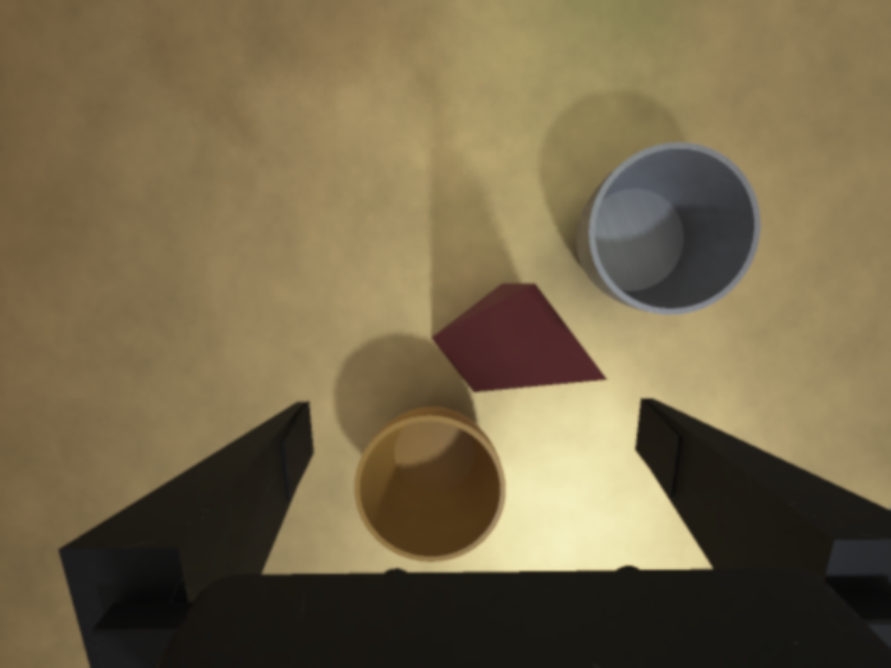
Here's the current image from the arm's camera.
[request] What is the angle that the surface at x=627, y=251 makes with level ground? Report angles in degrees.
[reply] 0°
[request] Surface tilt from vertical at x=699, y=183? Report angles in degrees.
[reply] 7°
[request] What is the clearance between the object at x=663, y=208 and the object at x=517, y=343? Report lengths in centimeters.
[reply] 4 cm
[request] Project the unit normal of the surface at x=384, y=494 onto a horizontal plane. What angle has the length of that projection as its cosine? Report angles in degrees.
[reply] 13°
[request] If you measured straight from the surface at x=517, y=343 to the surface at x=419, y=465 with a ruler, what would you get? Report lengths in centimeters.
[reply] 14 cm
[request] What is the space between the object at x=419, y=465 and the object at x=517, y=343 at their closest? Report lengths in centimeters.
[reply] 2 cm
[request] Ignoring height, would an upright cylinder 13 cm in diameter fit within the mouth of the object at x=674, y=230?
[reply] No
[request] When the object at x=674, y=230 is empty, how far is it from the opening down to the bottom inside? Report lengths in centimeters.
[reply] 6 cm
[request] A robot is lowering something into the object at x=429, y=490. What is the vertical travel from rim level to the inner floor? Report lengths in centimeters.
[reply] 6 cm
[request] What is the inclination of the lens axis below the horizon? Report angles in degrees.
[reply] 84°
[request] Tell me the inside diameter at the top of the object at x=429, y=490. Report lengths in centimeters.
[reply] 8 cm
